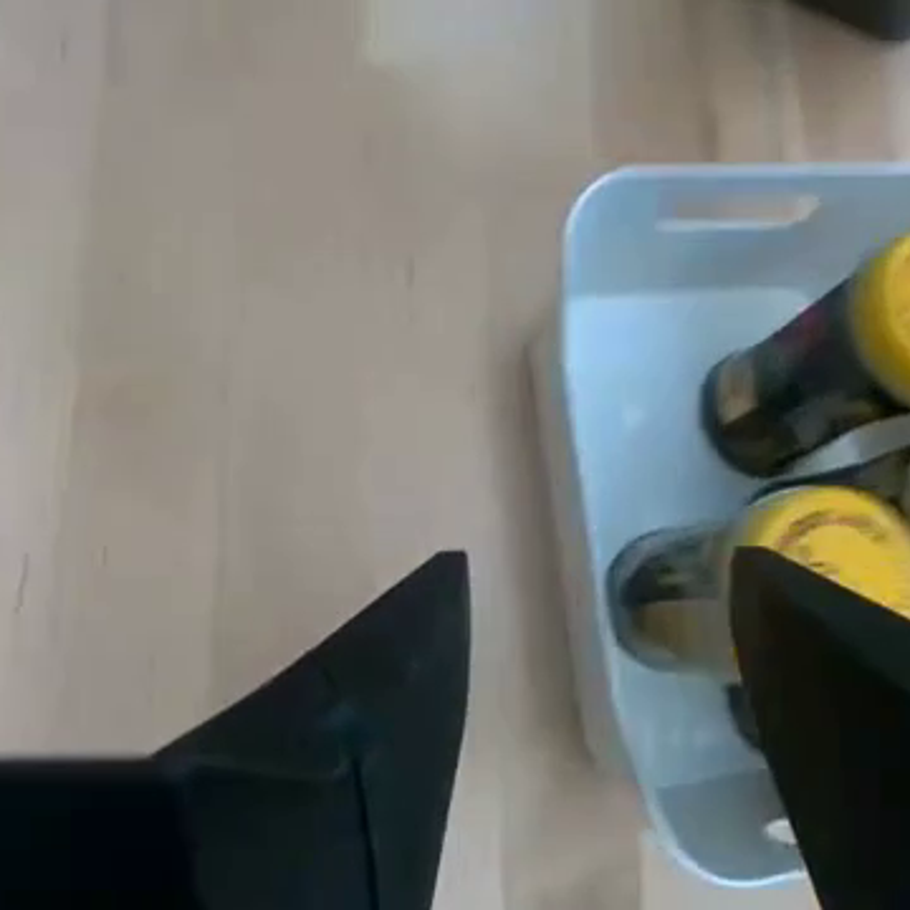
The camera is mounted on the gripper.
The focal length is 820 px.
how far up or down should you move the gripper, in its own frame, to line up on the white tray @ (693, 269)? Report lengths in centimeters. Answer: up by 1.3
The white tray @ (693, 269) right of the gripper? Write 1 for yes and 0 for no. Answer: 1
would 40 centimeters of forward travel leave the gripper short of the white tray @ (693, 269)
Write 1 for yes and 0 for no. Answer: 0
